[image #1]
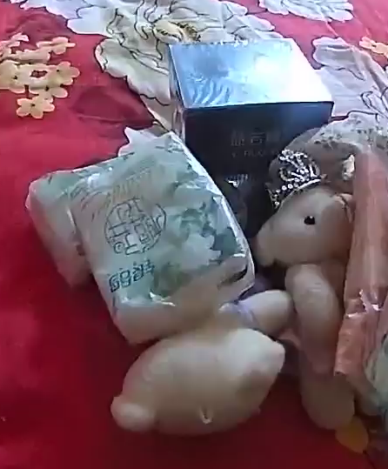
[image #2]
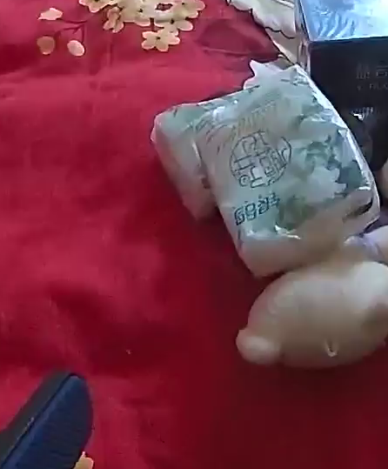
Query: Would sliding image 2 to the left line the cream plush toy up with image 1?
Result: Yes.
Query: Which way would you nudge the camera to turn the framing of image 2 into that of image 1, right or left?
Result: Right.
